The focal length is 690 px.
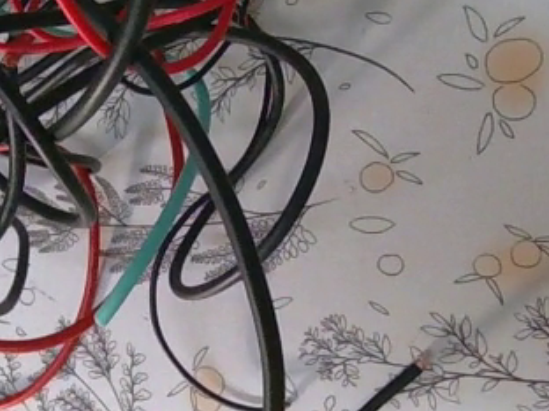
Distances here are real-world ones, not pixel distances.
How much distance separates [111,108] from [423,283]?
0.106 metres

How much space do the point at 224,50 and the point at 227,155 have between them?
30 millimetres

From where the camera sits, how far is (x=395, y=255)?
17.6 cm

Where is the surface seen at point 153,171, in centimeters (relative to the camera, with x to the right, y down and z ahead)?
(-3.6, -1.0, 20.2)

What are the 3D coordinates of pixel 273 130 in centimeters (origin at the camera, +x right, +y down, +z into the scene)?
(-0.1, -2.0, 18.8)

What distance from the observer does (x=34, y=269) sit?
0.216 meters

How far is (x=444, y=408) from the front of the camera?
0.553 ft

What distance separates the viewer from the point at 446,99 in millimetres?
174

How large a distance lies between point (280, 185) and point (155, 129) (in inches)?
1.71

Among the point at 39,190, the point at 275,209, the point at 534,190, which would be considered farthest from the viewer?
the point at 39,190

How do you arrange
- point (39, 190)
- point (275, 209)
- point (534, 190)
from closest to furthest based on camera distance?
point (534, 190) < point (275, 209) < point (39, 190)

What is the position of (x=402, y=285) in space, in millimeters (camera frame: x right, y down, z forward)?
(32, 20, 175)

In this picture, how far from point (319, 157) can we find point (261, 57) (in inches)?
1.43

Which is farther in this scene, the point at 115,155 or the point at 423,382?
the point at 115,155

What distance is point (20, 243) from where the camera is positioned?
0.692 ft

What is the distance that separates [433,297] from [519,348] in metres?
0.023

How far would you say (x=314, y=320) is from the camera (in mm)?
182

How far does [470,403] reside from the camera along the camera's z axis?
0.547ft

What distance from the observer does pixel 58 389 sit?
0.686 feet

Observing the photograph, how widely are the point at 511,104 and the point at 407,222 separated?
37 mm

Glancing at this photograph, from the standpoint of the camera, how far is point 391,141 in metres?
0.178

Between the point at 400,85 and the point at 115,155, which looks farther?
the point at 115,155
